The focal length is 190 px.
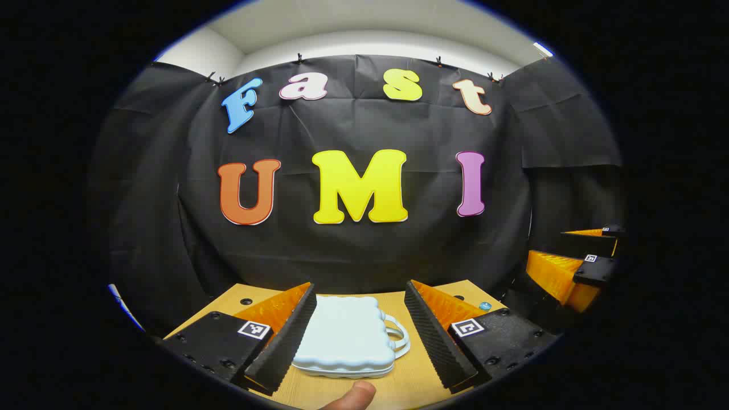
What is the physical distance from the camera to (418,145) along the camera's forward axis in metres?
0.609

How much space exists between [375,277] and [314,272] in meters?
0.224

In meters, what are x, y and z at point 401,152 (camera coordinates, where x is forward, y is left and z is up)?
(0.603, -0.134, 0.223)

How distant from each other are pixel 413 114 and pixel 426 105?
9.6 cm

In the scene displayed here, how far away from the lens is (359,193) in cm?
59.5

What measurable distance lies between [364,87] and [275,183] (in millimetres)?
560

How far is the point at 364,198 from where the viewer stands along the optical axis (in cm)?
59.6

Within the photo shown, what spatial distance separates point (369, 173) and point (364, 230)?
0.216 m

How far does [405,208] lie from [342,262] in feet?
0.996

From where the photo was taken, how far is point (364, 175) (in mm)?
596

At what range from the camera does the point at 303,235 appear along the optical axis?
1.952 feet

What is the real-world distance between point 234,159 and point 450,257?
38.53 inches

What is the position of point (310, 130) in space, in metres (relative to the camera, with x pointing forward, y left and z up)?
(0.590, 0.193, 0.324)

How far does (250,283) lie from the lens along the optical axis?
59.4 centimetres

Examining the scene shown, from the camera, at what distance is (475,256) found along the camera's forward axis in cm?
65.1

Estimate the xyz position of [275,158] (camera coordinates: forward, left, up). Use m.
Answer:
(0.591, 0.319, 0.207)

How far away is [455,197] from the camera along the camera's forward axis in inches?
24.16

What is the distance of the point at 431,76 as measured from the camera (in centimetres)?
61.4
